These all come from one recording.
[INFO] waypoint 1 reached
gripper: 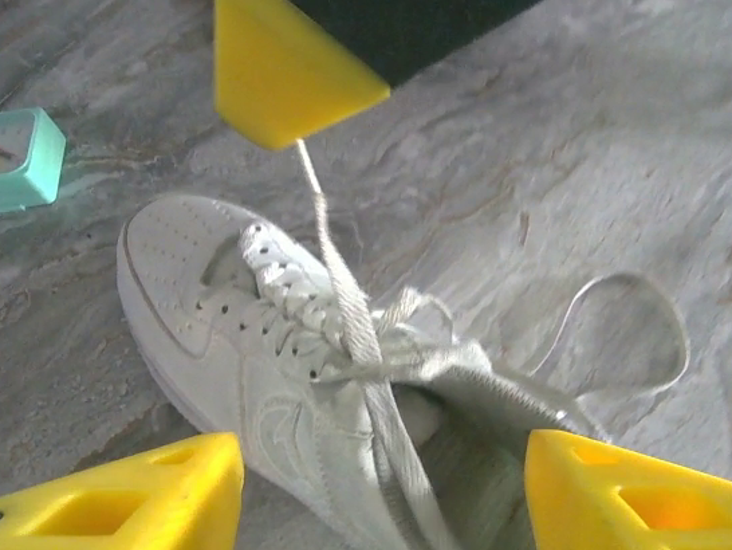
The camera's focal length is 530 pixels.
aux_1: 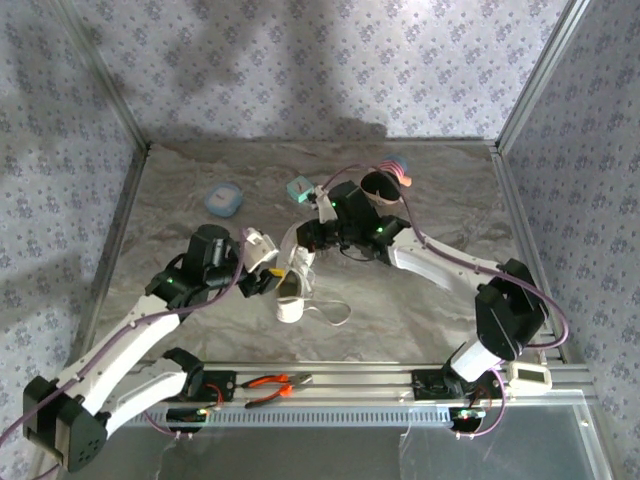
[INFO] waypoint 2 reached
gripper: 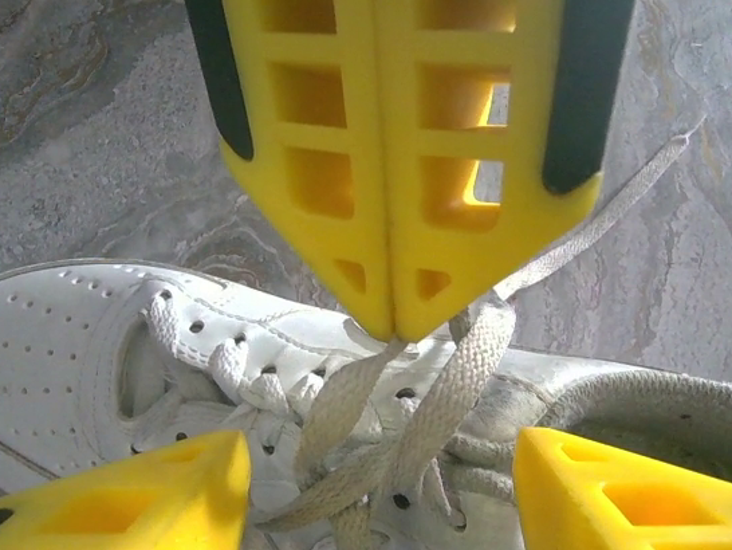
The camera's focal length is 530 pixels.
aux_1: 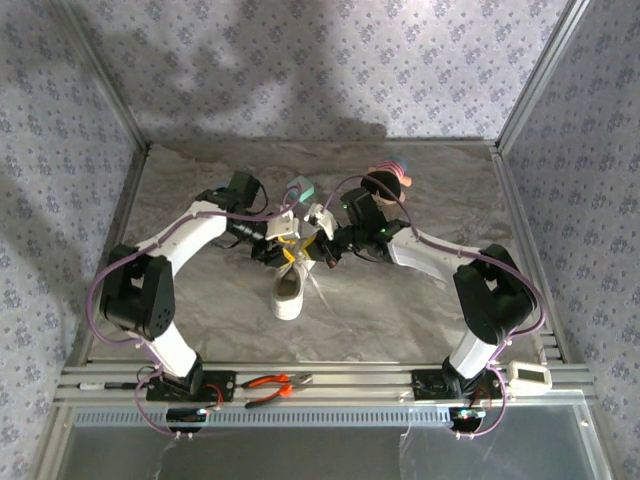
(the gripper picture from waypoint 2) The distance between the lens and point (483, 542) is 4 inches.
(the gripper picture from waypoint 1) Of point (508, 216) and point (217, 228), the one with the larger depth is point (508, 216).
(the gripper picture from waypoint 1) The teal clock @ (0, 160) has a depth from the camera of 13 inches.
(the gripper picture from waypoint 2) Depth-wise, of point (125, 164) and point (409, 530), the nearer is point (409, 530).
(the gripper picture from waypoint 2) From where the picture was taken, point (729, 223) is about 9 inches away.
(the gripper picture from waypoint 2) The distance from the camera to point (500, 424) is 4 inches.
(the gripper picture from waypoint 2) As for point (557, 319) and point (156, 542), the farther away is point (557, 319).
